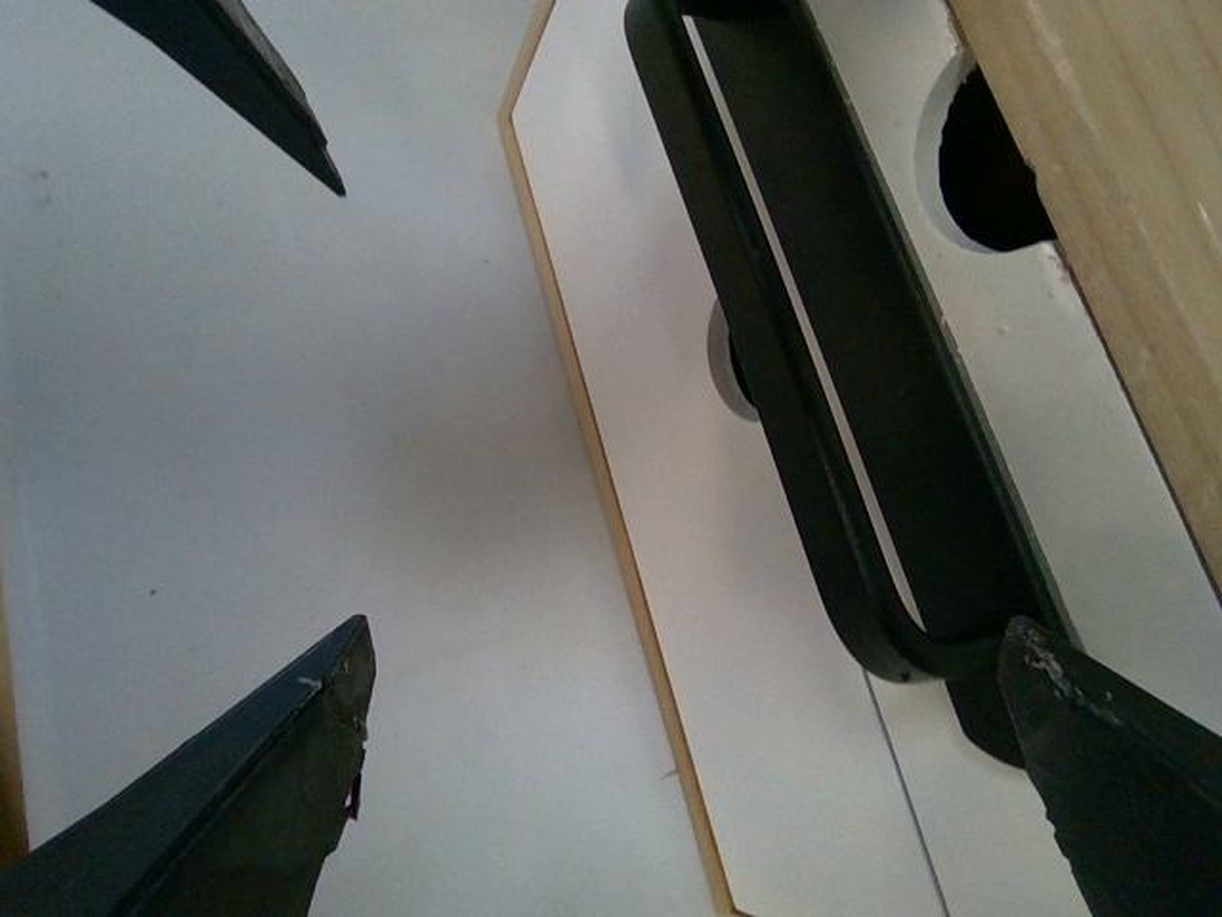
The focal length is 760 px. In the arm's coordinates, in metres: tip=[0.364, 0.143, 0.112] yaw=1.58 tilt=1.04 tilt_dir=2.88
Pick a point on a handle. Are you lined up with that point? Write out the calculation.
Handle: pixel (802, 363)
Where the gripper would land if it went straight down: (401, 751)
Error right in the image ≈ 0.033 m
Error up in the image ≈ 0.057 m
Image right, in the arm's axes = (cos(yaw), sin(yaw)) = (cos(1.58), sin(1.58)) = (-0.009, 1.000)
Image up, in the arm's axes = (-sin(yaw), cos(yaw)) = (-1.000, -0.009)
Move = error right × image right + error up × image up = 0.033 × (-0.009, 1.000) + 0.057 × (-1.000, -0.009) = (-0.057, 0.032) m
New position = tip + move = (0.364, 0.143) + (-0.057, 0.032) = (0.307, 0.175) m
Distance to move = √((-0.057)² + 0.032²) = 0.065 m
Lined up (within 0.02 m)? 0.065 ≥ 0.02, so no
